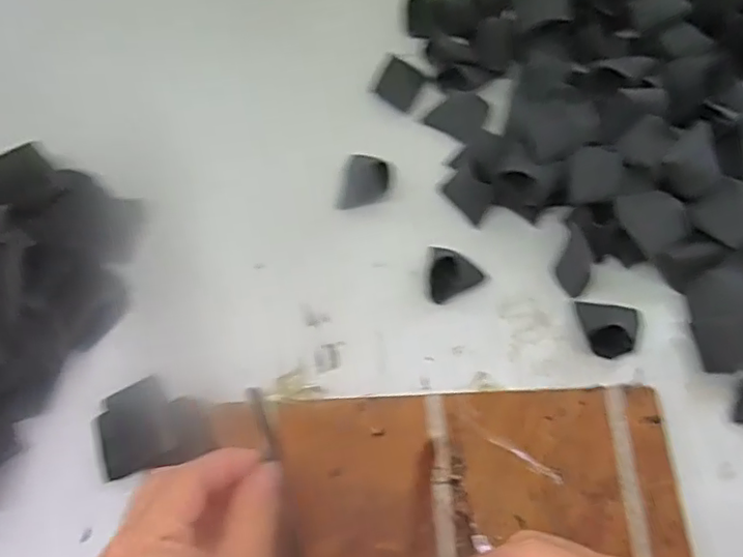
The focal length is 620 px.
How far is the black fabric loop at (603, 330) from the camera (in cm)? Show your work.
Edge pixels: (577, 319), (640, 319)
Physical span ≈ 4.0 cm
Apparent span = 640 - 577 = 63 px
Depth = focal length * physical span / apparent span = 620 * 4.0 / 63 = 39.4 cm
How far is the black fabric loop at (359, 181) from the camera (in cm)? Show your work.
Edge pixels: (359, 153), (358, 207)
Physical span ≈ 3.9 cm
Apparent span = sqrt((359 - 358)^2 + (207 - 153)^2) = 54 px
Depth = focal length * physical span / apparent span = 620 * 3.9 / 54 = 44.8 cm
